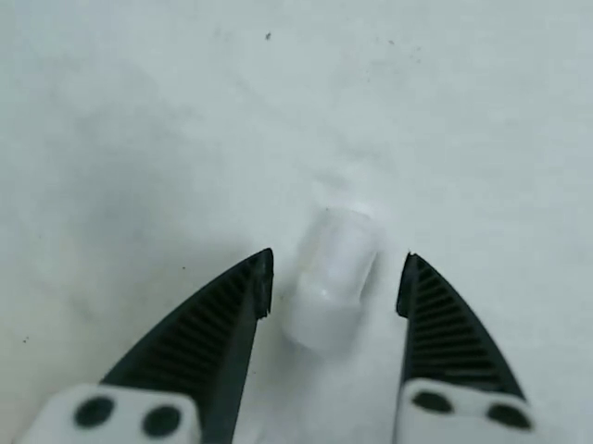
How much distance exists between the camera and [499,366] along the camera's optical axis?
0.283ft

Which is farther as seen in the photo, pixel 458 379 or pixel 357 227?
pixel 357 227

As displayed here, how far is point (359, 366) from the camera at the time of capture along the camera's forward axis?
163 millimetres

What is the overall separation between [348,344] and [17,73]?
0.16 m

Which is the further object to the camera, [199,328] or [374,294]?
[374,294]

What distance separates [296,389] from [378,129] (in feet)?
0.34

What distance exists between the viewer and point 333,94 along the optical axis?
14.1cm

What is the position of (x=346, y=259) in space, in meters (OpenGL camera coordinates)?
(0.015, -0.013, -0.148)

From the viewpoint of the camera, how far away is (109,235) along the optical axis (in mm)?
164

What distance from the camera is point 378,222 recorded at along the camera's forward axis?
5.90 inches

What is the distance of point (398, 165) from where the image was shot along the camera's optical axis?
0.14m

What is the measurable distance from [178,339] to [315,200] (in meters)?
0.07

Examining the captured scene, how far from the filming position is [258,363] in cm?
16.2

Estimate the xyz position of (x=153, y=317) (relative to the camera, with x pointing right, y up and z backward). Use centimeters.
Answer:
(-6.1, -3.8, -16.7)

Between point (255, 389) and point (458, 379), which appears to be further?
point (255, 389)

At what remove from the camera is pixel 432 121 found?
0.14m

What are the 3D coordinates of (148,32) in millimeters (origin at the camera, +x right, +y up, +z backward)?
(-54, 66, -145)

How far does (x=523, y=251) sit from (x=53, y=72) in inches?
7.00

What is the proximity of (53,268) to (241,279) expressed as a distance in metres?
0.10

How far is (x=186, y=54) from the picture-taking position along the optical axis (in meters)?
0.15

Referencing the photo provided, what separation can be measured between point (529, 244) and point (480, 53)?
66 millimetres
